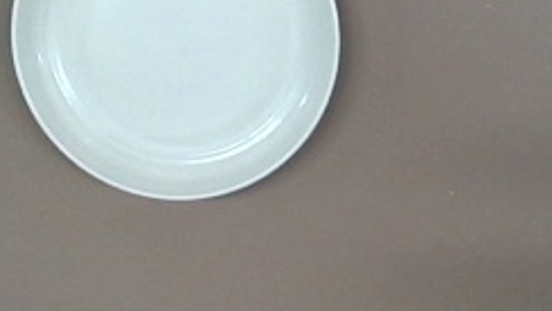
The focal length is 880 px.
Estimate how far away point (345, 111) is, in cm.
56.1
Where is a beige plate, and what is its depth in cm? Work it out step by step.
Location: (174, 39)
Endpoints: (12, 37), (339, 37)
Size in pixels = 339 - 12 = 327 px
Actual size ≈ 20.0 cm
Distance from the camera = focal length · actual size / size in pixels = 880 · 20.0 / 327 = 53.8 cm
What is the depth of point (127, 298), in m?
0.593
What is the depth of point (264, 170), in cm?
55.1
